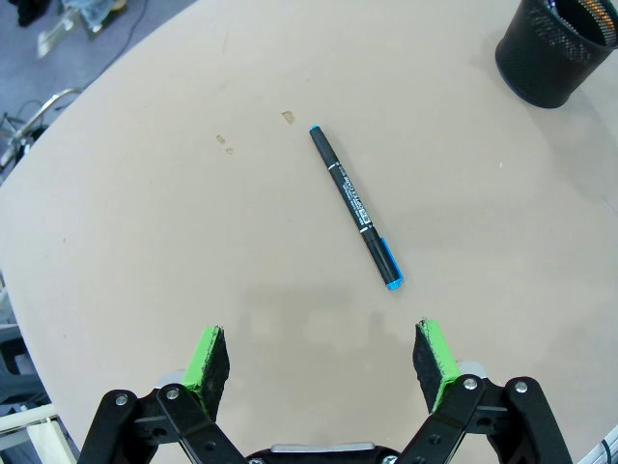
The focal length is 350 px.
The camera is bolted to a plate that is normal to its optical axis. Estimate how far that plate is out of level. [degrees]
11
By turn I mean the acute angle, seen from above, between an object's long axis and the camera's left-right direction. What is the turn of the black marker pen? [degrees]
64
